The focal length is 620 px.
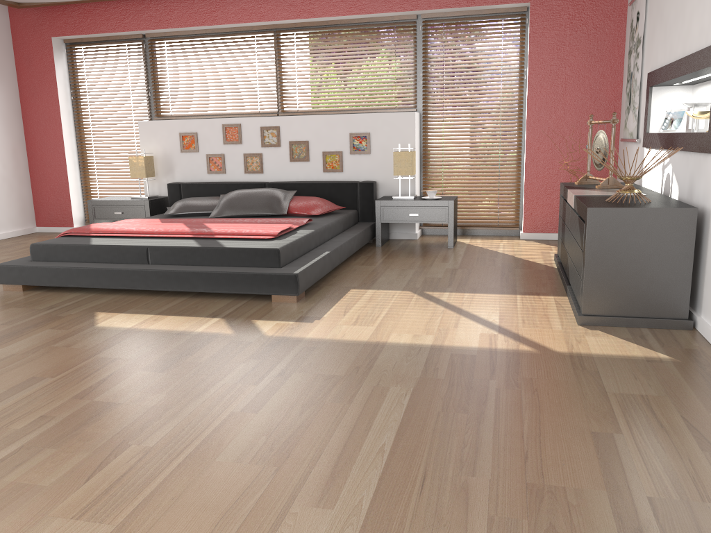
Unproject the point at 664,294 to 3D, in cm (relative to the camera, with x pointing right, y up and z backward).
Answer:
(154, -14, -307)

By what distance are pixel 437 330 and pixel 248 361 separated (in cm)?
98

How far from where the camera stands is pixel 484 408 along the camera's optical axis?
224 centimetres

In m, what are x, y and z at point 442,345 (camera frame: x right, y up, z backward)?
(0.41, -0.38, -2.91)

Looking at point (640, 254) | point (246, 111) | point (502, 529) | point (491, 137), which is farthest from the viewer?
point (246, 111)

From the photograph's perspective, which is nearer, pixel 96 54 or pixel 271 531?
pixel 271 531

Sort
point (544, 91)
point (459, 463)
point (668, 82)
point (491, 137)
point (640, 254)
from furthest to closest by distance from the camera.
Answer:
point (491, 137) > point (544, 91) > point (668, 82) > point (640, 254) > point (459, 463)

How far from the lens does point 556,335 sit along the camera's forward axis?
302 cm

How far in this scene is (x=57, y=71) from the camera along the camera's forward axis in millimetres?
6652

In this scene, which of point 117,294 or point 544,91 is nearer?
point 117,294

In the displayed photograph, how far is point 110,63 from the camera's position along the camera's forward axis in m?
6.65

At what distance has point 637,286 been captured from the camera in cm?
309

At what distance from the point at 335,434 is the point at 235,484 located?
1.32 ft

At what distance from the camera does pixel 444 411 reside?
7.29ft

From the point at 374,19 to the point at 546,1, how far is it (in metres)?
1.57

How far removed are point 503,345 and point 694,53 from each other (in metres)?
1.87

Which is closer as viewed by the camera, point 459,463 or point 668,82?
point 459,463

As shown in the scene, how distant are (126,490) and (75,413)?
640 mm

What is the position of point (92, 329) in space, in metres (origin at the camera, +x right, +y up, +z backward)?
(-1.41, -0.34, -3.31)

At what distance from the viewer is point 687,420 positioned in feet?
6.89

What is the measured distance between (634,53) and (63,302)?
4.53 meters

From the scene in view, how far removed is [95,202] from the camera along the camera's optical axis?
20.4 feet

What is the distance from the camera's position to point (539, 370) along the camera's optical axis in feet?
8.45
